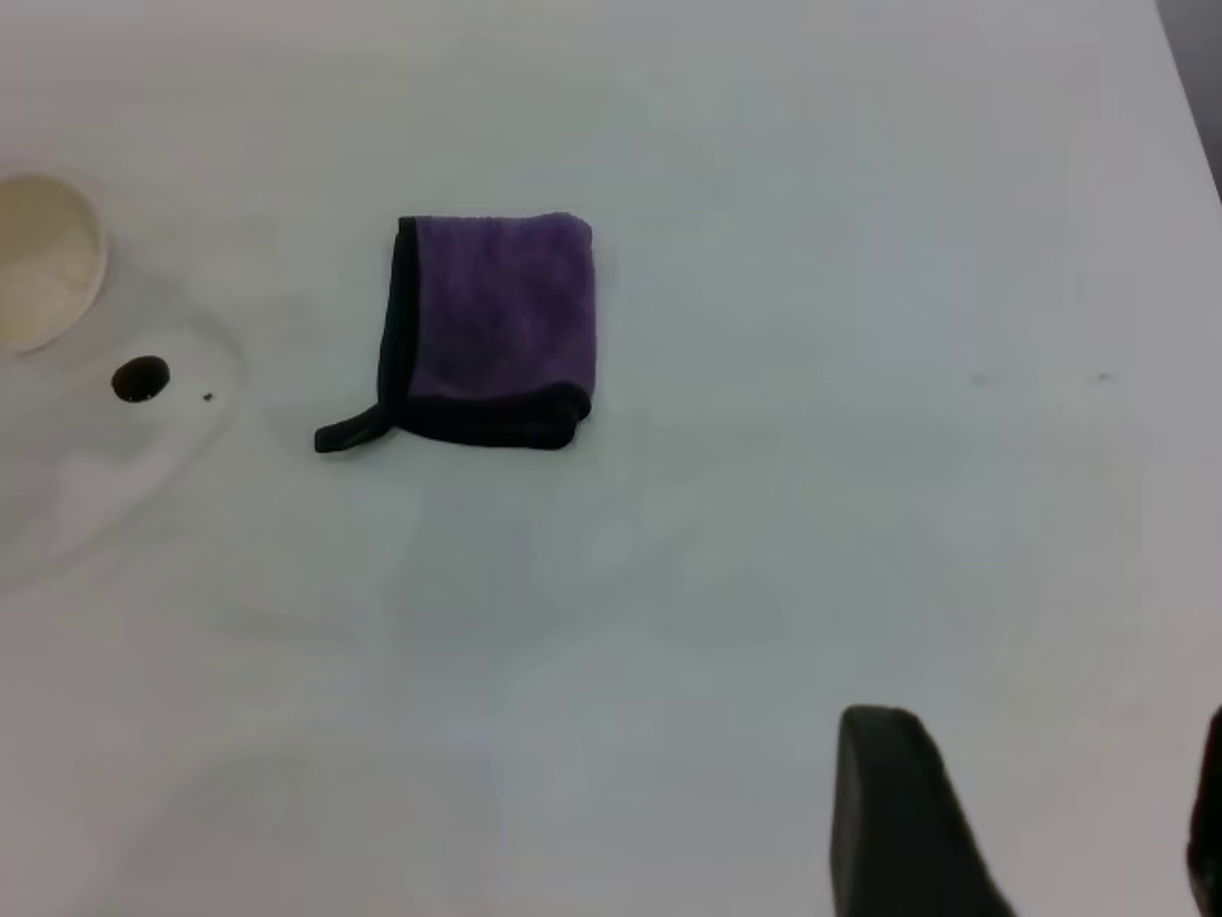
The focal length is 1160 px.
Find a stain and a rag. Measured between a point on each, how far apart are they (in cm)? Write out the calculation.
Stain: at (140, 379), depth: about 57.3 cm
Rag: at (493, 325), depth: about 57.1 cm
Difference in the image plane: about 17.5 cm
Depth difference = 57.3 - 57.1 = 0.2 cm
Straight-line distance = sqrt(difference in the image plane^2 + depth difference^2) = sqrt(17.5^2 + 0.2^2) = 17.5 cm
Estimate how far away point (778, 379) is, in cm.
57.0
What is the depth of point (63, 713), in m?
0.487
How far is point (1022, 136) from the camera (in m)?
0.653
